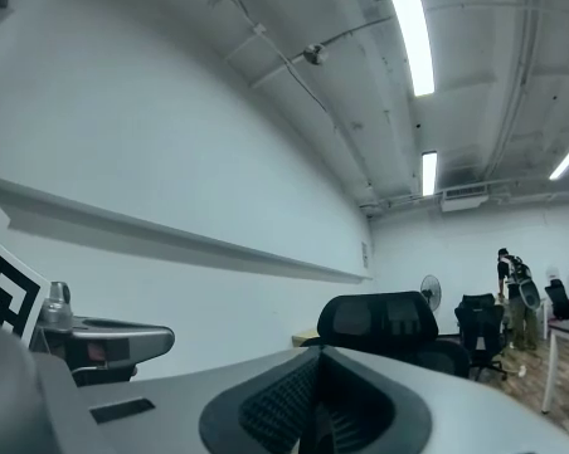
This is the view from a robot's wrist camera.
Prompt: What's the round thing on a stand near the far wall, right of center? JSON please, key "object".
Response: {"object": "fan"}

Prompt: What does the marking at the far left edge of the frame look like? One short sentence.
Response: It's a black and white pattern of blocky squares, like part of a fiducial tag.

Prompt: From the camera, how far is point (462, 279)?
Response: The camera is 2.61m from point (462, 279).

Prompt: Assess if the headrest at (378, 312) is at a larger distance from the camera than point (262, 87). Reply YES or NO.
Response: NO

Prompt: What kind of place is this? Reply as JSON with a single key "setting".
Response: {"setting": "indoor office or workspace"}

Prompt: Say the depth of point (378, 131).
Response: Roughly 2.32m from the viewpoint.

Prompt: In three-dimensional space, how far apart are point (378, 131) and point (412, 105)?
Response: Approximately 0.57m.

